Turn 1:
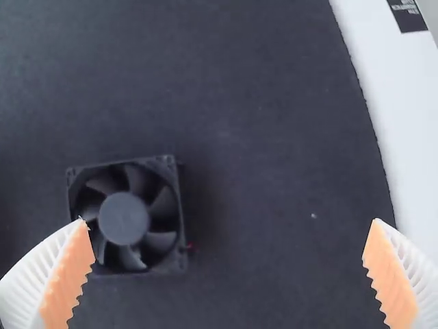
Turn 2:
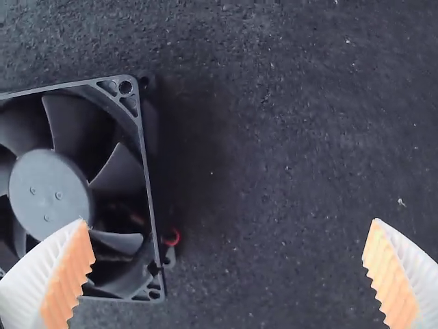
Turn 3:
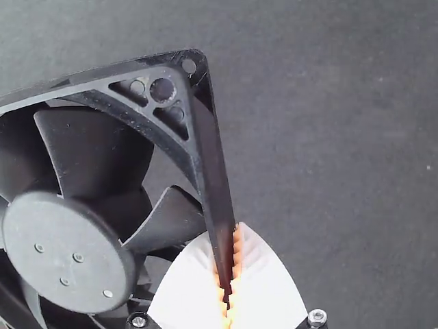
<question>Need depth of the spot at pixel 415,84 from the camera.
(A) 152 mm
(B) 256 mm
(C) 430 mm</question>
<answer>B</answer>
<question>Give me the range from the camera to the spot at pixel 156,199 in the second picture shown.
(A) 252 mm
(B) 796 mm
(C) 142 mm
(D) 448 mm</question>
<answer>C</answer>
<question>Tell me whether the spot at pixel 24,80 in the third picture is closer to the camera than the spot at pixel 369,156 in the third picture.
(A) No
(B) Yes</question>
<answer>A</answer>
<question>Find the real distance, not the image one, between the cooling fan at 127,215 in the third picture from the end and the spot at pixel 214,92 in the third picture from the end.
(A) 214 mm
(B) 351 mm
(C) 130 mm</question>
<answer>C</answer>
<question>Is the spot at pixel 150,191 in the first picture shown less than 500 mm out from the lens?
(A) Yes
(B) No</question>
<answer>A</answer>
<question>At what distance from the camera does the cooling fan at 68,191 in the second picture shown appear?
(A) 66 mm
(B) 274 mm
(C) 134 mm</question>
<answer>C</answer>
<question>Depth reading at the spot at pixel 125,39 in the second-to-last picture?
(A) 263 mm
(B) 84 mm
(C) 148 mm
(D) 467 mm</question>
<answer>C</answer>
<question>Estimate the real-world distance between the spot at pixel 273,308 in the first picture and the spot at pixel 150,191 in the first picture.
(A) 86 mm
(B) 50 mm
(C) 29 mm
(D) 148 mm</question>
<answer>D</answer>
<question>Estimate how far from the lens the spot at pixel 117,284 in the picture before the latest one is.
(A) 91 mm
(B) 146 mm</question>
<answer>B</answer>
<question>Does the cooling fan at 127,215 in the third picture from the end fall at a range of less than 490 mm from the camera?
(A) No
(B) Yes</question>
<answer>B</answer>
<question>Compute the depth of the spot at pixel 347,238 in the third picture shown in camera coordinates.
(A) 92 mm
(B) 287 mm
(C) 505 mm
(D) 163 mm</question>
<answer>B</answer>
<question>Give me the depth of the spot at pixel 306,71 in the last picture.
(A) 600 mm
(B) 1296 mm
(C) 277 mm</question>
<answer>C</answer>
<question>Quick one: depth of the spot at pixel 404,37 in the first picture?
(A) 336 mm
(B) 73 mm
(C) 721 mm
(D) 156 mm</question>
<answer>A</answer>
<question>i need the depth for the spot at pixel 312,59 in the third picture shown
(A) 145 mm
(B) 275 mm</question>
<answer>B</answer>
